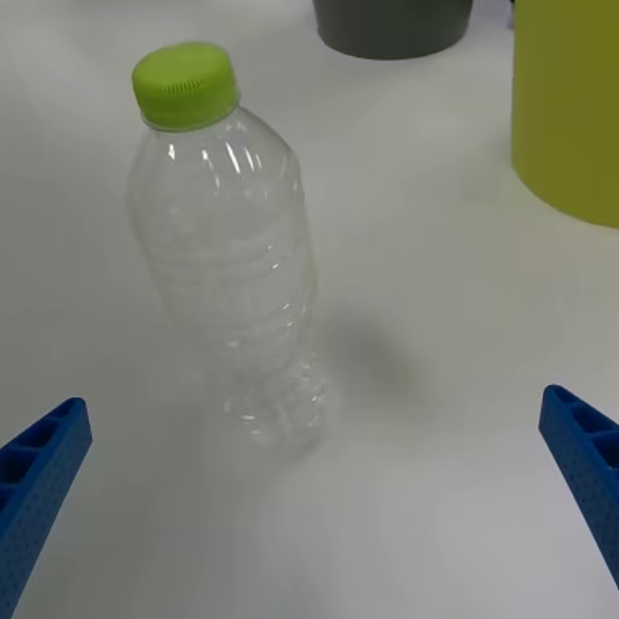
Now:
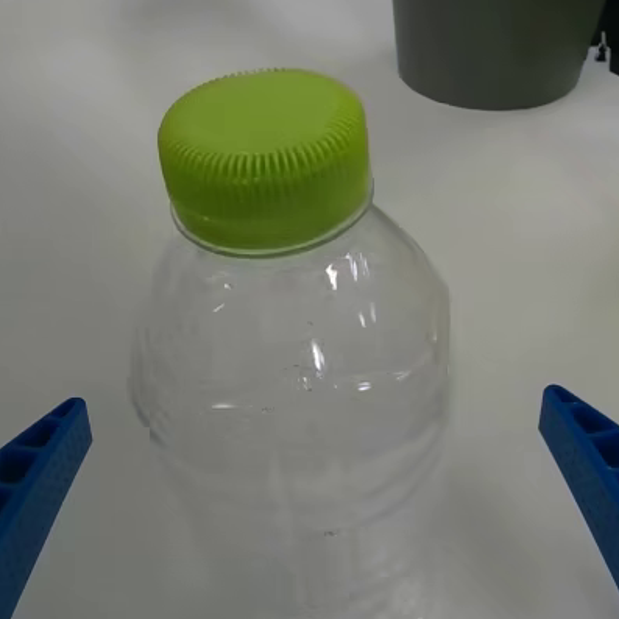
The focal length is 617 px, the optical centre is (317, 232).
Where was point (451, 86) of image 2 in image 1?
[358, 42]
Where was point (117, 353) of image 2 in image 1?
[100, 262]
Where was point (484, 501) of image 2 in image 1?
[372, 331]
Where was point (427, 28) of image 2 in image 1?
out of view
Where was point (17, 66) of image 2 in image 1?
out of view
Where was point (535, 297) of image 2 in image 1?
[417, 198]
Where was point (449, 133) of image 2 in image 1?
[357, 81]
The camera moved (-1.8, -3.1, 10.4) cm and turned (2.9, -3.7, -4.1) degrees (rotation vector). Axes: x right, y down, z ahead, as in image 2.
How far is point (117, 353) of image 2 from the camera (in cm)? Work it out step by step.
Same point in image 1: (100, 262)
Lens distortion: small
Without the rotation = (100, 262) rotated by (-2.9, 3.7, 4.1) degrees = (141, 279)
Disparity in y = 279 - 353 = -74 px
Pixels from centre = 279 - 232 = 47 px
Depth = (focal length * move down - pixels from centre * move ahead) / disparity = (617 * (-3.1) - 47 * 10.4) / (-74) = (-1912.7 - 488.8) / (-74) = -2401.5 / (-74) = 32.5 cm
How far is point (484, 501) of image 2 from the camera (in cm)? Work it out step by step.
Same point in image 1: (372, 331)
Lens distortion: small
Without the rotation = (372, 331) rotated by (-2.9, 3.7, 4.1) degrees = (405, 369)
Disparity in y = 369 - 501 = -132 px
Pixels from centre = 369 - 232 = 137 px
Depth = (focal length * move down - pixels from centre * move ahead) / disparity = (617 * (-3.1) - 137 * 10.4) / (-132) = (-1912.7 - 1424.8) / (-132) = -3337.5 / (-132) = 25.3 cm
